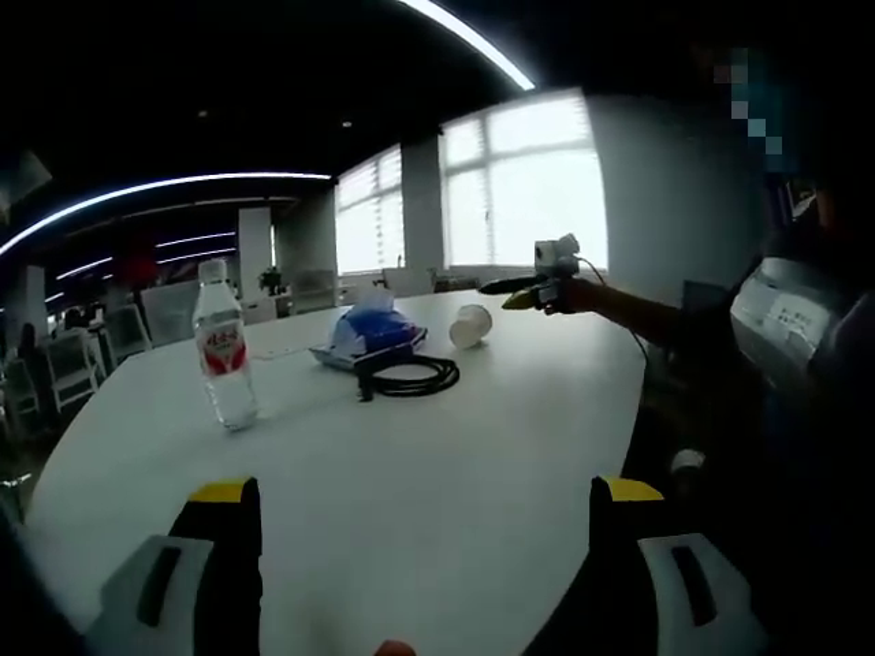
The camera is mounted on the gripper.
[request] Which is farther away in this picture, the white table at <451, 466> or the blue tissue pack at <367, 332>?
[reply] the blue tissue pack
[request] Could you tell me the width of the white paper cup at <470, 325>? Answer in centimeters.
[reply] 9.1 centimeters
